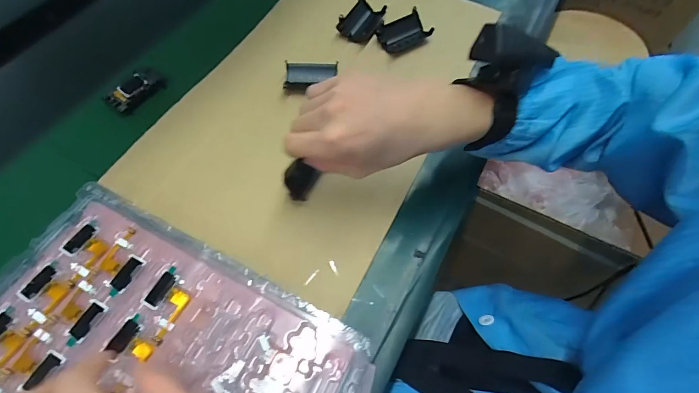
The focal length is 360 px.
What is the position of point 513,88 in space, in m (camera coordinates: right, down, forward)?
(0.137, -0.091, 0.305)

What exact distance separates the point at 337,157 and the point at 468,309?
0.36 m

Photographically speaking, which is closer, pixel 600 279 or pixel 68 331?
pixel 68 331

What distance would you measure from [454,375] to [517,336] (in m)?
0.09

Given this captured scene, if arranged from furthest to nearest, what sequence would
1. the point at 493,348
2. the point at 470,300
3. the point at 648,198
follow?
the point at 470,300 > the point at 493,348 > the point at 648,198

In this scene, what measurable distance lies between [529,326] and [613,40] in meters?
1.06

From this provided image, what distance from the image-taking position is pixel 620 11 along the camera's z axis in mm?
1104

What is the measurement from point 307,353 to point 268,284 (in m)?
0.07

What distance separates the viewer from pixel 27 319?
0.28 m

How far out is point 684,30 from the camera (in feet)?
3.59

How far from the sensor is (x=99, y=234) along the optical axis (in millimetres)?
321

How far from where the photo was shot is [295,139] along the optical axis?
0.30 metres

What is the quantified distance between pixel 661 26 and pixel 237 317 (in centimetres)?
142.6

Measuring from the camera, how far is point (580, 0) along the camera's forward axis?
120.9 cm

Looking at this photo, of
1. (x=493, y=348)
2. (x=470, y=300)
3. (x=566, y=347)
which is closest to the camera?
(x=566, y=347)

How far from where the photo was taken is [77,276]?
0.30 meters

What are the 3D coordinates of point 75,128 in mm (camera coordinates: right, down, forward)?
(-391, -97, 500)

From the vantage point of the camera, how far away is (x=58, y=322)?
284 millimetres

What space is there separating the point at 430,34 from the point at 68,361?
1.801 ft

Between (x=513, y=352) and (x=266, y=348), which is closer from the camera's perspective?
(x=266, y=348)

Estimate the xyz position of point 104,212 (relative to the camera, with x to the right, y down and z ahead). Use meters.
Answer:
(-0.231, 0.015, 0.329)

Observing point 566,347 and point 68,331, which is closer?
point 68,331

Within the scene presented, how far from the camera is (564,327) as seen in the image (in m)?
0.43
